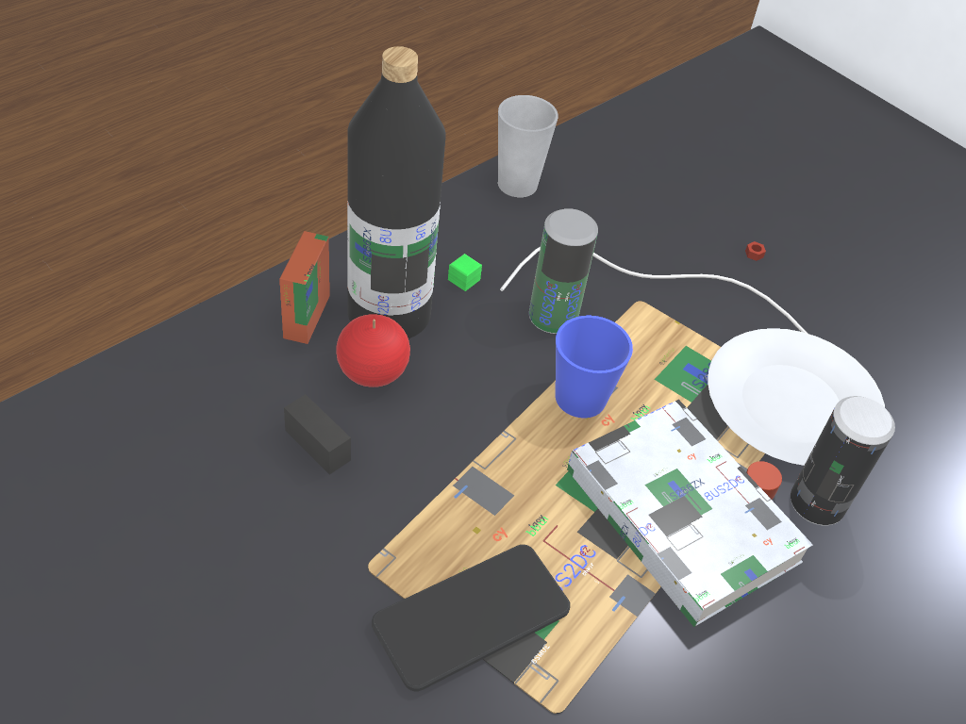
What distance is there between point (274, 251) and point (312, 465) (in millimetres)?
1109

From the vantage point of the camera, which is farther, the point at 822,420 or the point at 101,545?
the point at 822,420

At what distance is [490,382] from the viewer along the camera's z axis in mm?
1118

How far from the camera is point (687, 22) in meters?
2.741

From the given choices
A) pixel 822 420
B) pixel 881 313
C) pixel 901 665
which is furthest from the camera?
pixel 881 313

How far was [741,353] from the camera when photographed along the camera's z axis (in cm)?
115.6

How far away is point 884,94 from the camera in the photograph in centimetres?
151.6

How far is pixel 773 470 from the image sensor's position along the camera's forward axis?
104.7cm

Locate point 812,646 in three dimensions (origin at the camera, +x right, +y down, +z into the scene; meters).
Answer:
(0.284, 0.245, 0.954)

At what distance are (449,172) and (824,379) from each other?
49.77 inches

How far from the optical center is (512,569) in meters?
0.965

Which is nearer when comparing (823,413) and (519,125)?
(823,413)

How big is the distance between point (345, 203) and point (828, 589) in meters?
1.418

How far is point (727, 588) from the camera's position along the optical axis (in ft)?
3.108

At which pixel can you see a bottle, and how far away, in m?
(394, 197), 0.996 m

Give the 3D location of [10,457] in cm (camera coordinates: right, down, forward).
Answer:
(-42.8, 8.7, 100.5)

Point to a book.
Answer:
[688, 510]

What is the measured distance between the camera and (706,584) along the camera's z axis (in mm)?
948

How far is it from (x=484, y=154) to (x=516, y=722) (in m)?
1.609
